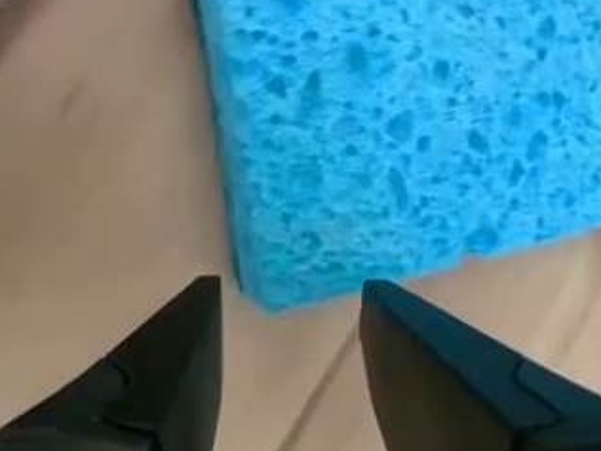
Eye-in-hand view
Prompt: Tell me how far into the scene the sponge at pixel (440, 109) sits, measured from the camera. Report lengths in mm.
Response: Its depth is about 113 mm.

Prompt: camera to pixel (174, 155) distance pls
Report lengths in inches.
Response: 4.3 in, roughly.

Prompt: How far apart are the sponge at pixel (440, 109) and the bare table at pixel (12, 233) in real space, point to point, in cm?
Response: Around 7.7 cm.

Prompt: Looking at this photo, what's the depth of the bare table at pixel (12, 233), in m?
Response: Maybe 0.098 m.

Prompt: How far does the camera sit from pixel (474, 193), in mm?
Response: Pixel (474, 193) sits about 117 mm away.

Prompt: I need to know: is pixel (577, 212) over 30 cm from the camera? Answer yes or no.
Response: No

